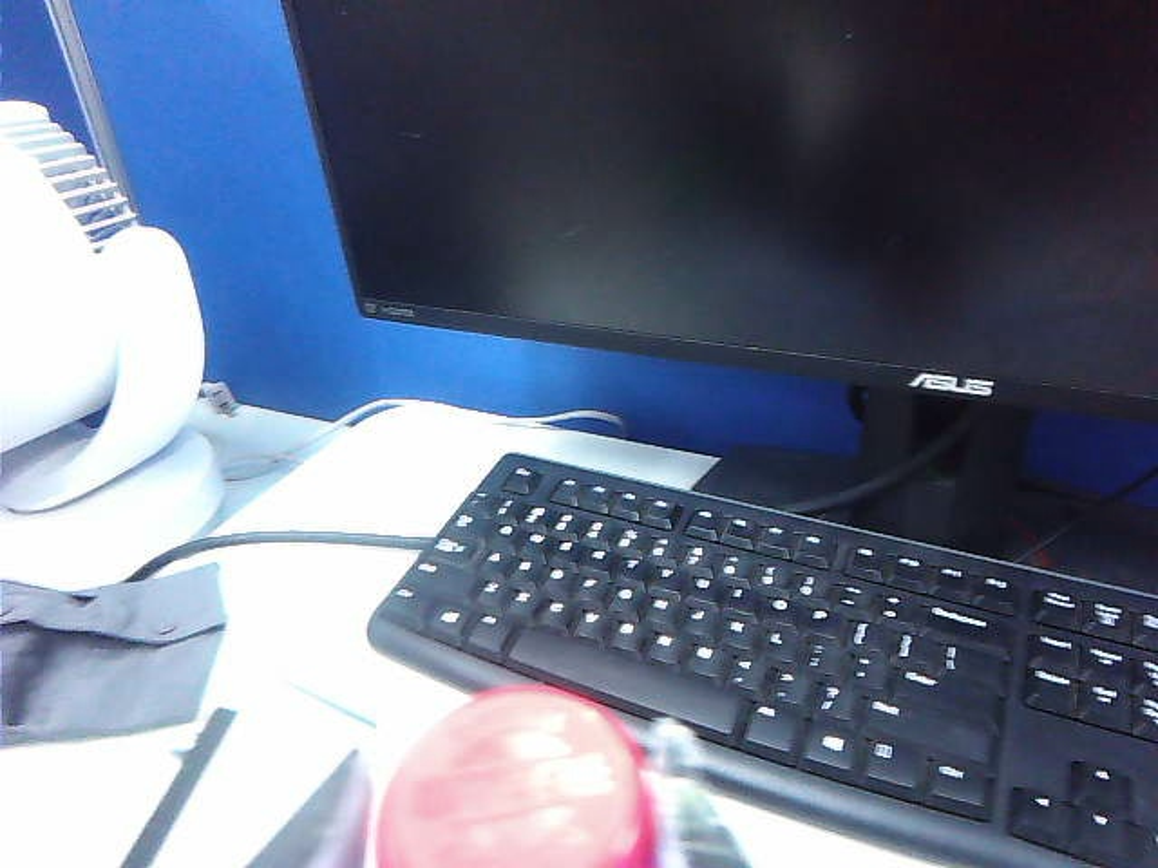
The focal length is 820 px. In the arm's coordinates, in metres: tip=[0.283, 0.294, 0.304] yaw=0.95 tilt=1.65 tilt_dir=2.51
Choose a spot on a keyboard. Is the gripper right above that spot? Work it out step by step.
Keyboard: pixel (778, 617)
Spot straight below the gripper: (512, 751)
Gap right in the image ≈ 0.077 m
Gap up in the image ≈ 0.235 m
Image right, in the arm's axes = (cos(yaw), sin(yaw)) = (cos(0.95), sin(0.95)) = (0.582, 0.813)
Image up, in the arm's axes = (-sin(yaw), cos(yaw)) = (-0.813, 0.582)
Move = gap right · image right + gap up · image up = 0.077 · (0.582, 0.813) + 0.235 · (-0.813, 0.582) = (-0.146, 0.199) m
Target = tip + move = (0.283, 0.294) + (-0.146, 0.199) = (0.137, 0.493) m
Distance to move = √((-0.146)² + 0.199²) = 0.247 m
Lined up (within 0.02 m)? 0.247 ≥ 0.02, so no
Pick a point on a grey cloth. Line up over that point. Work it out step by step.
Grey cloth: pixel (100, 641)
Spot straight below the gripper: (512, 751)
Gap right in the image ≈ -0.258 m
Gap up in the image ≈ 0.248 m
Image right, in the arm's axes = (cos(yaw), sin(yaw)) = (cos(0.95), sin(0.95)) = (0.582, 0.813)
Image up, in the arm's axes = (-sin(yaw), cos(yaw)) = (-0.813, 0.582)
Move = gap right · image right + gap up · image up = -0.258 · (0.582, 0.813) + 0.248 · (-0.813, 0.582) = (-0.352, -0.065) m
Target = tip + move = (0.283, 0.294) + (-0.352, -0.065) = (-0.069, 0.229) m
Distance to move = √((-0.352)² + (-0.065)²) = 0.358 m
Lined up already (within 0.02 m)? 0.358 ≥ 0.02, so no
